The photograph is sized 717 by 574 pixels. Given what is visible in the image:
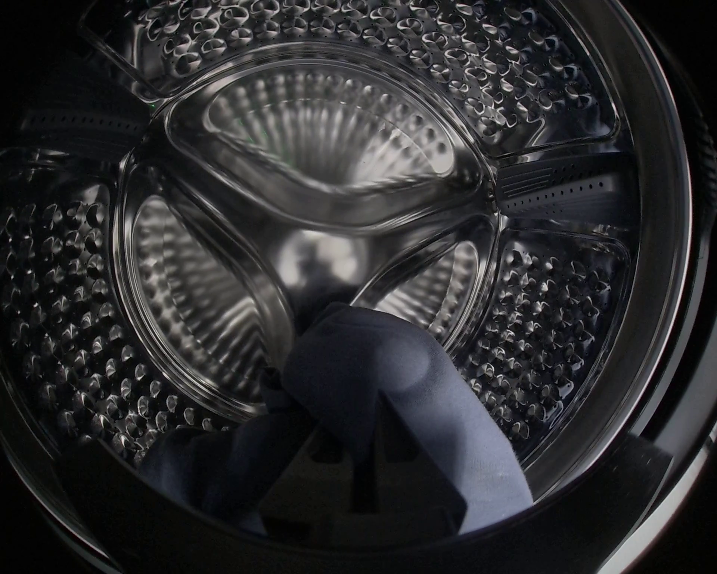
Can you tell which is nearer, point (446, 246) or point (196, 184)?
point (196, 184)

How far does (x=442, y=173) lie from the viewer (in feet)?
0.657

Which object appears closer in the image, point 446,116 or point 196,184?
point 196,184

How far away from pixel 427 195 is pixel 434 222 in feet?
0.102

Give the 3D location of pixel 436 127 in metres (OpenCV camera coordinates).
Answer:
(0.096, -0.195, 0.186)

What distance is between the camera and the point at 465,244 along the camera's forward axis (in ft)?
0.754

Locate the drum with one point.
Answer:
(321, 150)

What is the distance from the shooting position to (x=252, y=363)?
0.706 feet

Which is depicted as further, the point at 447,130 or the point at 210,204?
the point at 447,130

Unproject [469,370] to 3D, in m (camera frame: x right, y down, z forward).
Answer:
(0.159, 0.120, 0.240)

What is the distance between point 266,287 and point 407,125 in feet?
0.782

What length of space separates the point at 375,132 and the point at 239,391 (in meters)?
0.358

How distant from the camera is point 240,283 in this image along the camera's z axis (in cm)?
18.1

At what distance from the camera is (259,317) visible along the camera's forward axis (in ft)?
0.640

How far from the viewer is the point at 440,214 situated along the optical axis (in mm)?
204

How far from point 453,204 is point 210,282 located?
0.284m

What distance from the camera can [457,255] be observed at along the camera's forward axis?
236 millimetres

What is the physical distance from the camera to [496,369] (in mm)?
208
